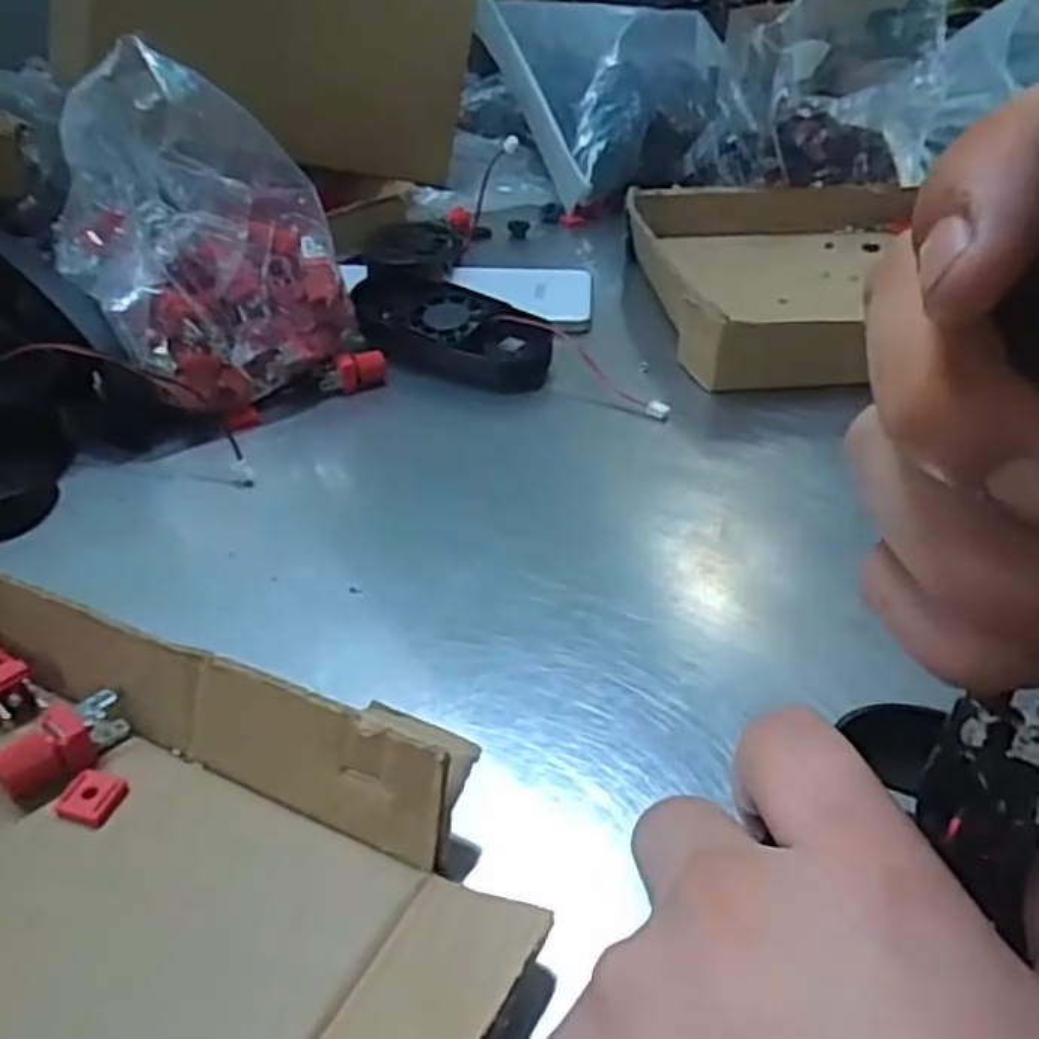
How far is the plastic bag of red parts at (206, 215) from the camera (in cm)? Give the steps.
Edge pixels: (74, 85), (305, 372)
Real span ≈ 16.2 cm
Apparent span = √((305 - 74)² + (372 - 85)²) = 368 px
Focal length ≈ 920 px
Distance from the camera = focal length · real span / apparent span = 920 · 16.2 / 368 = 40.5 cm
